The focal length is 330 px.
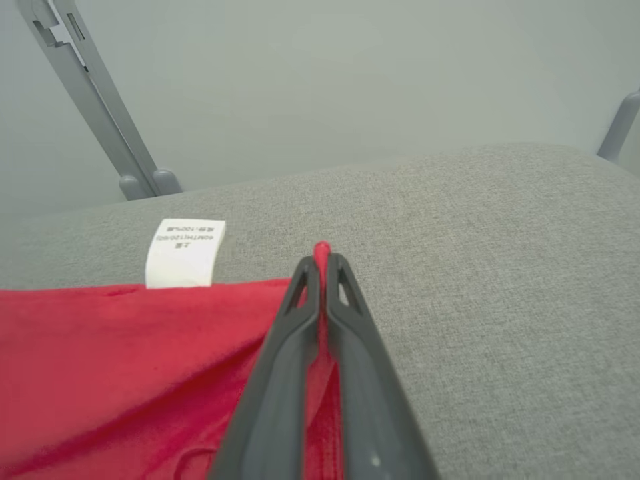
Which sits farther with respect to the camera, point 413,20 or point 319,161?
point 319,161

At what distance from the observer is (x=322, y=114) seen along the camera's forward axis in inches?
22.91

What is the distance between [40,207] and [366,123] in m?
0.66

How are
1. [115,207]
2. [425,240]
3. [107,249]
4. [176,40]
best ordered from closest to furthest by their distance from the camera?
[425,240] < [107,249] < [115,207] < [176,40]

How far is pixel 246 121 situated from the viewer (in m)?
0.57

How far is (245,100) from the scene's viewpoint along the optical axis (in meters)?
0.55

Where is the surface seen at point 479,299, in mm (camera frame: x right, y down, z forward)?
(90, 33, 187)

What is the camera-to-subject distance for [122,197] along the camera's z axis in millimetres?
639

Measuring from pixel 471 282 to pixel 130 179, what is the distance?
0.63 metres

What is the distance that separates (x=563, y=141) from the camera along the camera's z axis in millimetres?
684

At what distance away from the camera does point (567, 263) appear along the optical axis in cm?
20.3

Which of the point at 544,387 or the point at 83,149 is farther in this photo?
the point at 83,149

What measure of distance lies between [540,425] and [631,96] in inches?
31.34

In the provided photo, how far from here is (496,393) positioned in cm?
15.1

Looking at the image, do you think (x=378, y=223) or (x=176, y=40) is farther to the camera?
(x=176, y=40)

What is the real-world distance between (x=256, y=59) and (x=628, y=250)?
20.14 inches

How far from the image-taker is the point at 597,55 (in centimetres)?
57.3

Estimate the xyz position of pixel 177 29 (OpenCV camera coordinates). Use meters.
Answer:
(-0.209, -0.310, 0.467)

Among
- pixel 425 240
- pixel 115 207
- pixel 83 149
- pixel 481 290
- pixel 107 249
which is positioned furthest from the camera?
pixel 83 149

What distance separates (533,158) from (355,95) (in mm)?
343

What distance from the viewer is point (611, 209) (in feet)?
0.79

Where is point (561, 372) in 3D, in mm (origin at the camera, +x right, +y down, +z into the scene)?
(114, 62, 155)

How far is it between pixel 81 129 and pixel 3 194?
0.23 metres
